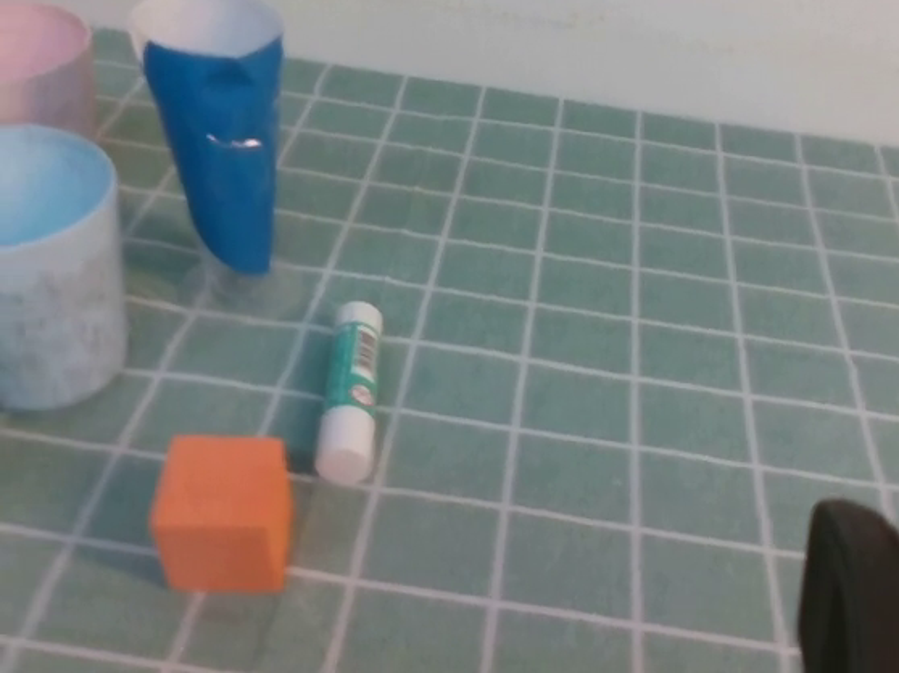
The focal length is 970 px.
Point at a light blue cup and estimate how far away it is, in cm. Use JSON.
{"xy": [49, 269], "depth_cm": 30.5}
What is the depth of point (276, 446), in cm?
30.8
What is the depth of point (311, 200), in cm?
46.7
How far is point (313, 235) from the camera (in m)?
0.447
